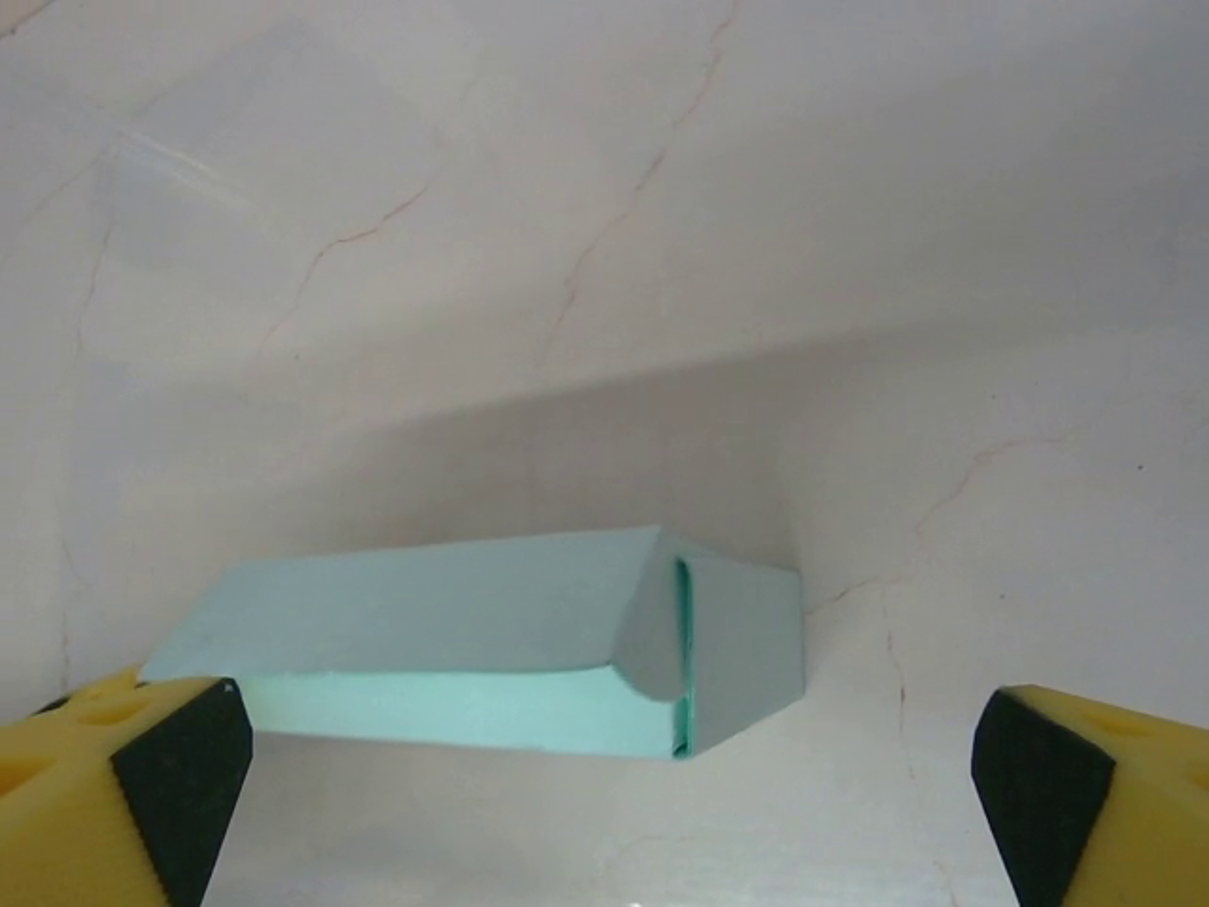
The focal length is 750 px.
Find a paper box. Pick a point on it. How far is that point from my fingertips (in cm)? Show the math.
Where the fingertips would meet: at (611, 719), depth ≈ 9.4 cm
Paper box: at (473, 624), depth ≈ 15.7 cm
Ahead = object depth - fingertip depth = 15.7 - 9.4 = 6.3 cm
Right of the fingertips ≈ -2.8 cm
Down from the fingertips ≈ 0.3 cm
Distance = √(ahead² + right² + down²) = √(6.3² + (-2.8)² + 0.3²) = 6.9 cm
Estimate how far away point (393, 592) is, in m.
0.18
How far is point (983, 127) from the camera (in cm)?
23.9
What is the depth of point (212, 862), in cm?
8.6
